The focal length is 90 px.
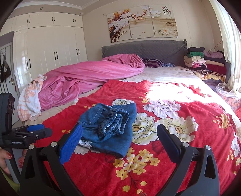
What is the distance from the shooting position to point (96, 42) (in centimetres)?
242.7

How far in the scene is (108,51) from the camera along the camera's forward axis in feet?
7.313

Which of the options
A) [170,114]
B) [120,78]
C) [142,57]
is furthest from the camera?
[142,57]

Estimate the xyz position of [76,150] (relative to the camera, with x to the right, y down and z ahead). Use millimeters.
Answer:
(-128, 154, 224)

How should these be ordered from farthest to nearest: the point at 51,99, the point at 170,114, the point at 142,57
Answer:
the point at 142,57 → the point at 51,99 → the point at 170,114

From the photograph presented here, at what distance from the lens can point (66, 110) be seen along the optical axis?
427 mm

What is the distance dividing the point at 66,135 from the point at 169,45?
7.409 feet

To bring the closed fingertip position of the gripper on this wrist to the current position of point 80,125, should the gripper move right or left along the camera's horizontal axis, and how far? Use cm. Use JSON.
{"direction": "left", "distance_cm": 5.0}

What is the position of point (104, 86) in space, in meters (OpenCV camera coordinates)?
(-0.125, -0.099, 0.733)

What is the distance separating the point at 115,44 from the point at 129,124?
7.980 feet

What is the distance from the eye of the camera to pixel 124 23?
73.80 inches

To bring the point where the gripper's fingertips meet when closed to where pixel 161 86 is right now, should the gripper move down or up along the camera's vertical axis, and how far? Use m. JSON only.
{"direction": "up", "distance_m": 0.126}

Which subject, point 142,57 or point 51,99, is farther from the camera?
point 142,57

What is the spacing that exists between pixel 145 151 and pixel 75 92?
0.602 meters

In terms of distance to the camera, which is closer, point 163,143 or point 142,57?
point 163,143

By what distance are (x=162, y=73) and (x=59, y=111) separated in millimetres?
1177

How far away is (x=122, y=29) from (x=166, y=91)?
2.340m

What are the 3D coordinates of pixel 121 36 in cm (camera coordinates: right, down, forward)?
(5.3, -168.0, 207.8)

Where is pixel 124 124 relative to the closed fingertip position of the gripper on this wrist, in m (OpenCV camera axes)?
(0.014, 0.041, 0.140)

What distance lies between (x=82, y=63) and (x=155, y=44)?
1.778 m

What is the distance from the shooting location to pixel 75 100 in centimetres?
50.4

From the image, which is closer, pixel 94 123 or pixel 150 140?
pixel 150 140

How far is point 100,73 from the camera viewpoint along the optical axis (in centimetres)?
79.1

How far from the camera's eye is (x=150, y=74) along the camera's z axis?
41.38 inches

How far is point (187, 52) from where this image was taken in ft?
4.662

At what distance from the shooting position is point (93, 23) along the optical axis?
7.063 feet

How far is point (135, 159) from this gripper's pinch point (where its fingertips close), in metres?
0.130
